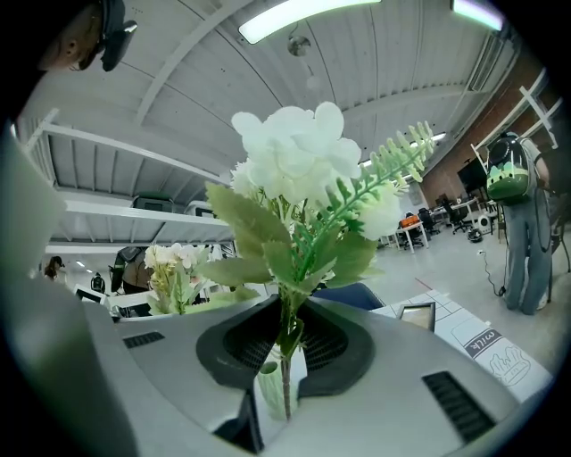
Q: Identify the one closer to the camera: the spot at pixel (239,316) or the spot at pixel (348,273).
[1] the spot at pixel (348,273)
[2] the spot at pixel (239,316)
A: [2] the spot at pixel (239,316)
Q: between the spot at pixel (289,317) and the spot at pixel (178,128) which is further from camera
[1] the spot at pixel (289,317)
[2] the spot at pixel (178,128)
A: [2] the spot at pixel (178,128)
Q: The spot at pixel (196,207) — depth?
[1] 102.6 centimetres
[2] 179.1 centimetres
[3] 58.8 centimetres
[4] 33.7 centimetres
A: [1] 102.6 centimetres
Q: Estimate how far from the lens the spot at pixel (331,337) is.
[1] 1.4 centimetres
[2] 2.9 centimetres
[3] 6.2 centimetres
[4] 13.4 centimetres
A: [3] 6.2 centimetres
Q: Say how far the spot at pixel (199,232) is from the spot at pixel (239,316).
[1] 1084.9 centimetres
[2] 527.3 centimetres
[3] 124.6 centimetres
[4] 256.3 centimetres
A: [3] 124.6 centimetres
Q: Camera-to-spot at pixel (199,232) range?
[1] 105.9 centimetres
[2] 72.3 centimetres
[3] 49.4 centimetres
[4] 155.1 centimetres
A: [1] 105.9 centimetres
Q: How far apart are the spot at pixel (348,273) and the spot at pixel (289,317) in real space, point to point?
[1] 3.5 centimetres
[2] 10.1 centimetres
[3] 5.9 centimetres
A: [3] 5.9 centimetres
